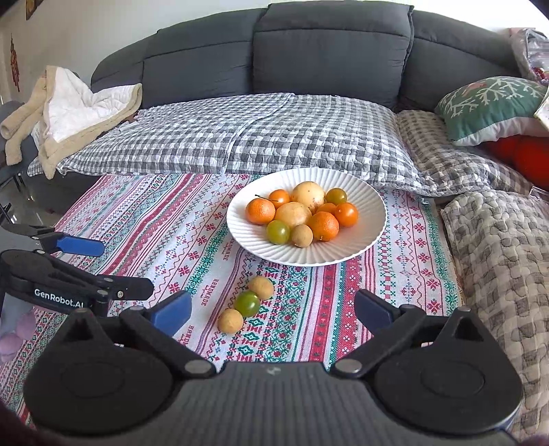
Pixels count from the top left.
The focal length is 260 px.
Input: hey, in this photo is the green tomato at (246, 304) on the left or right side of the white ribbed plate at (351, 242)?
Output: left
Input: Which side is the green tomato at (246, 304) on compared to the orange tomato at (346, 212) in the image, right or left?
Output: left
Input: From the orange tomato at (346, 212), which vertical direction in the image leads to the green tomato at (246, 304)? Say up or down.
Output: down
Input: Is a gripper opening of 6 cm too small to fit around the green tomato at (246, 304)? Yes or no?
Output: No.
